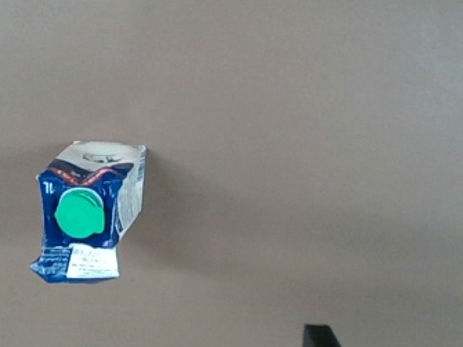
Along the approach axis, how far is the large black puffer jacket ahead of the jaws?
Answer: no large black puffer jacket in this image
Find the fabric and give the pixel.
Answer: no fabric visible
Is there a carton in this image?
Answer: yes
